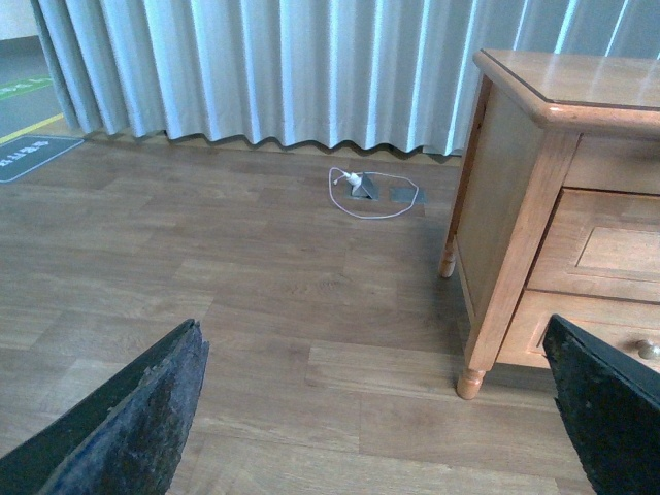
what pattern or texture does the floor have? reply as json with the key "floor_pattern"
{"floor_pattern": "wood grain planks"}
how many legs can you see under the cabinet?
two legs
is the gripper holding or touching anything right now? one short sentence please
no, the gripper is open and isn't holding or touching anything.
Estimate the distance from the camera to point (58, 451). Say it as you would aloud.
Six centimetres
